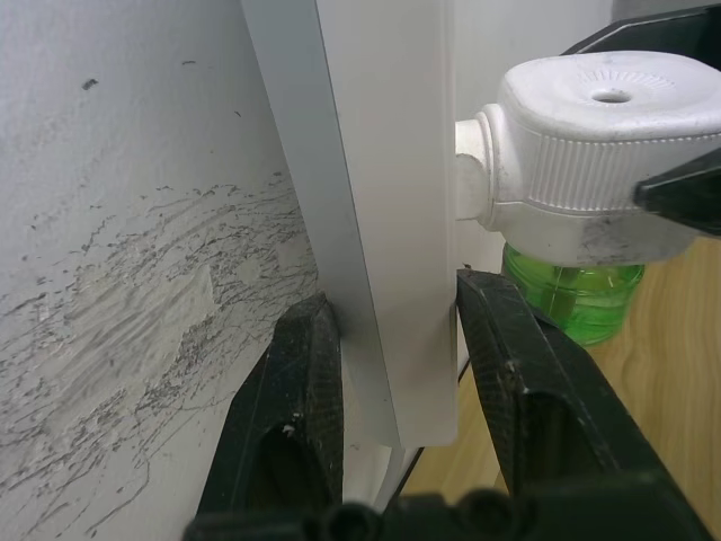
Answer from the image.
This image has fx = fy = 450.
**Question:** how far away is the surface at (38, 240) from the camera in this shot
Give it in m.
**Answer:** 0.084

**Question:** The surface at (523, 207) — depth? Give it in m.
**Answer:** 0.099

**Question:** Give me the range from the camera to the surface at (295, 249). Give it in m.
**Answer:** 0.147

**Question:** How far off is the surface at (352, 188) from whoever took this picture? Give it in m.
**Answer:** 0.078

**Question:** What is the depth value of the surface at (105, 56)? Give it in m.
**Answer:** 0.084

**Question:** What is the Euclidean distance between the surface at (38, 240) and the surface at (344, 64)? Give it in m.
**Answer:** 0.066

**Question:** Please tell me the depth of the surface at (344, 64) as seen from the camera. Give it in m.
**Answer:** 0.067

